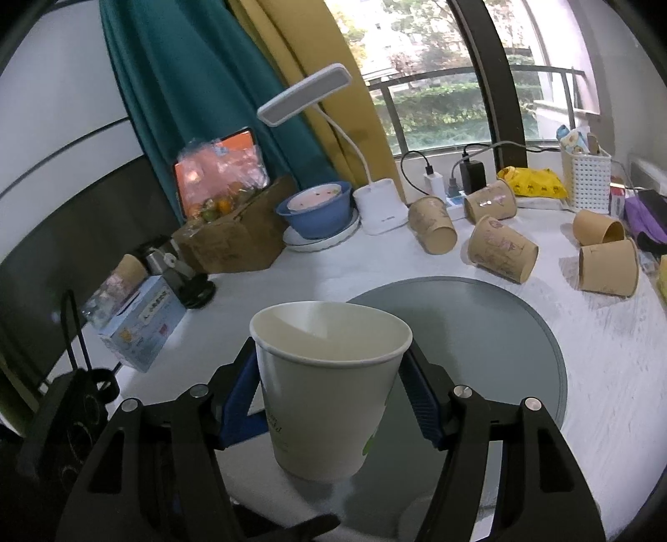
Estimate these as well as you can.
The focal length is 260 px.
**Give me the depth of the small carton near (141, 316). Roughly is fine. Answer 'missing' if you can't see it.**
39 centimetres

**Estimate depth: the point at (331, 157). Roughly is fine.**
52 centimetres

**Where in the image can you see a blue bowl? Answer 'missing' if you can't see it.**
(316, 208)

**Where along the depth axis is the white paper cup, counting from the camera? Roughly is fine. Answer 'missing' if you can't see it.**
8 centimetres

